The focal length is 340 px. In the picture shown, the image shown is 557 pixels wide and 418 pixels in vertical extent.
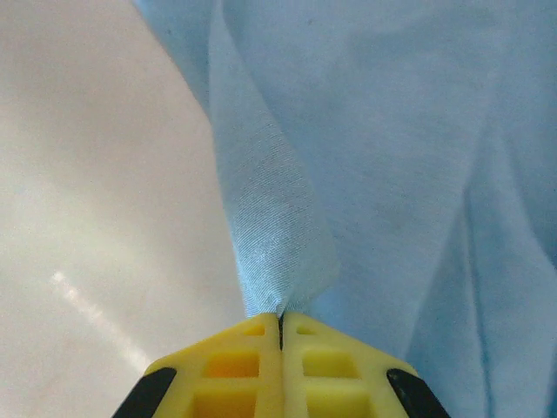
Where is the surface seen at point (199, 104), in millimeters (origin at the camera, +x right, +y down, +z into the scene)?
(-35, -47, 154)

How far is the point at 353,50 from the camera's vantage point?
159 mm

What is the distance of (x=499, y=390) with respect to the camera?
0.171 metres

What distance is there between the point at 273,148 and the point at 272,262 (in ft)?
0.147

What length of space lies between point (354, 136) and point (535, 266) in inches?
4.43

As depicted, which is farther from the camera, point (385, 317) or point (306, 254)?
point (385, 317)

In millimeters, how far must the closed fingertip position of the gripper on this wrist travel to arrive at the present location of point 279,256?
24

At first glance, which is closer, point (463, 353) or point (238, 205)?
point (238, 205)

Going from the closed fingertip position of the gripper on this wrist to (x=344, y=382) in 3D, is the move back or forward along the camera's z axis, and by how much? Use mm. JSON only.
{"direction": "back", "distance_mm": 34}

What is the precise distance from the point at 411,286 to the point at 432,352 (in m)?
0.036

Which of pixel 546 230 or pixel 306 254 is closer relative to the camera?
pixel 306 254

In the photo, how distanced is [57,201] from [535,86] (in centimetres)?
23.5

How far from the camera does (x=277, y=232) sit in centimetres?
11.2

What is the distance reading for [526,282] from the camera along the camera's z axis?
0.558 feet

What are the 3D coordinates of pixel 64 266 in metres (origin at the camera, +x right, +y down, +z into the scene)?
(-0.096, 0.026, 0.153)

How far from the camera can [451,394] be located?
171 mm

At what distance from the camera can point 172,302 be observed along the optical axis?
15.9 centimetres

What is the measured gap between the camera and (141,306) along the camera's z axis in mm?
158

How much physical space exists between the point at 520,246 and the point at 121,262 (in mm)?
193

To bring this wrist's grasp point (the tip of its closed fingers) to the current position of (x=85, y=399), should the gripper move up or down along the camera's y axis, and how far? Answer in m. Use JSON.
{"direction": "down", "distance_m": 0.055}

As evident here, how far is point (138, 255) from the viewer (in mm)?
156

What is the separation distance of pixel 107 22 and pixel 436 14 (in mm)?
152

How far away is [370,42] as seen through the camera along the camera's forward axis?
160 mm

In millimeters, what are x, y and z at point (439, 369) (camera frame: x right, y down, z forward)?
(82, 81, 170)

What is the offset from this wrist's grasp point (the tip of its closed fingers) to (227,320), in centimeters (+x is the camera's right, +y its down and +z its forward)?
(-2.5, 1.9, 6.8)
